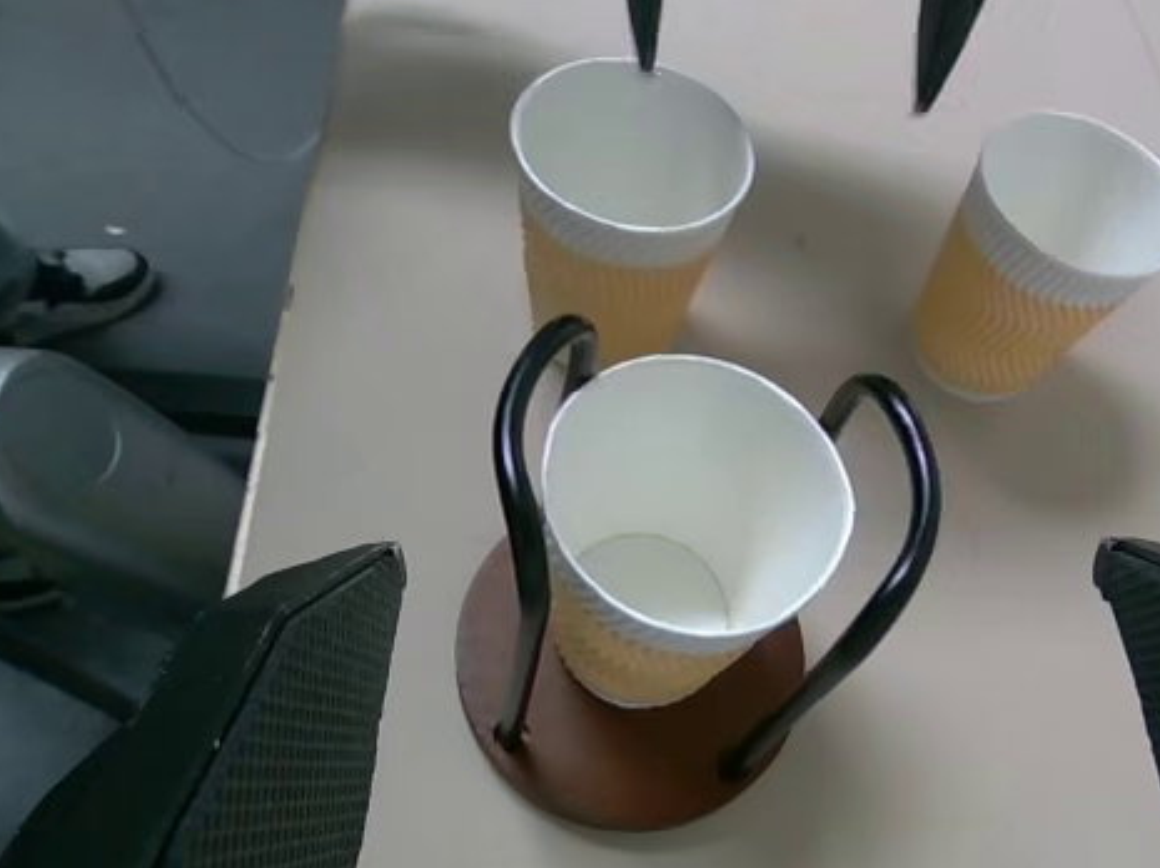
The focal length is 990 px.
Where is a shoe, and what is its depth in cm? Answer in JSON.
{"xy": [88, 285], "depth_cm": 116.6}
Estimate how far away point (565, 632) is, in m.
0.257
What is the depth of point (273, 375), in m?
0.324
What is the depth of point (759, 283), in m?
0.376
